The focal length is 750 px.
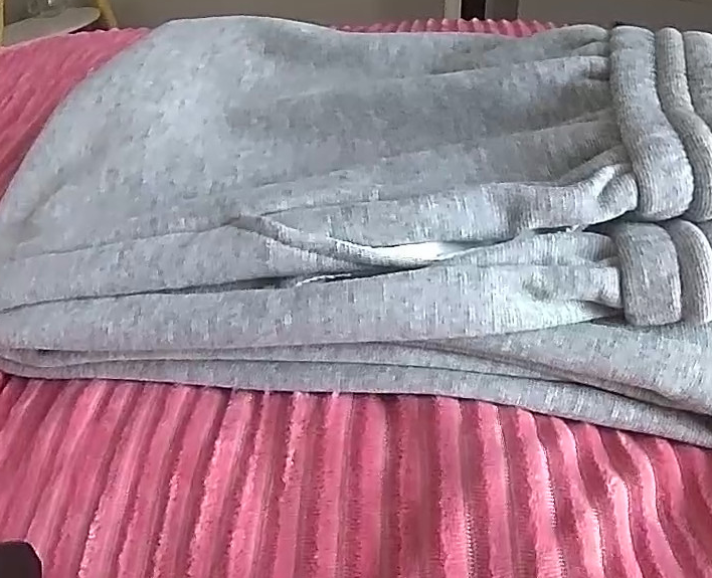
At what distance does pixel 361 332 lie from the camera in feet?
0.794

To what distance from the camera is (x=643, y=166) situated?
0.246 m

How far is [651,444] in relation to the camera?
24.0 cm

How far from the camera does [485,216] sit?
0.250 meters

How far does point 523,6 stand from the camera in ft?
4.632

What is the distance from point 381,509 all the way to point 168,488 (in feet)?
0.235

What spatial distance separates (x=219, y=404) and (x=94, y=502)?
5.9cm

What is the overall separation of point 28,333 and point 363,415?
0.422 feet

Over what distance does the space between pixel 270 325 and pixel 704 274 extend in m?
0.143

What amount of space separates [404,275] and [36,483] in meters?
0.148

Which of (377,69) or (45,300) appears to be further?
(377,69)

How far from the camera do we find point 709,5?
129.4 cm

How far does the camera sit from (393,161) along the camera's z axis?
29.1cm

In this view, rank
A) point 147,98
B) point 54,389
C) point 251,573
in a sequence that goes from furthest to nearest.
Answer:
1. point 147,98
2. point 54,389
3. point 251,573

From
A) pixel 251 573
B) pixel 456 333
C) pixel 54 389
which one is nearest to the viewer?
pixel 251 573

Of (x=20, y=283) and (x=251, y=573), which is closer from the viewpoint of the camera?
(x=251, y=573)

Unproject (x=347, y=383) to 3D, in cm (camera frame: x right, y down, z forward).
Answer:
(-0.3, 3.2, 26.0)

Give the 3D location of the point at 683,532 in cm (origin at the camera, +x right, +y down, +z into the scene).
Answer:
(9.9, 7.4, 20.8)

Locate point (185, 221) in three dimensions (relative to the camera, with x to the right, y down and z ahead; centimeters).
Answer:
(-6.1, -2.5, 26.7)

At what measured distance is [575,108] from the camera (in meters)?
0.303

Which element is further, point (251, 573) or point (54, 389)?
point (54, 389)

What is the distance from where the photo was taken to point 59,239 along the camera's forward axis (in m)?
0.280
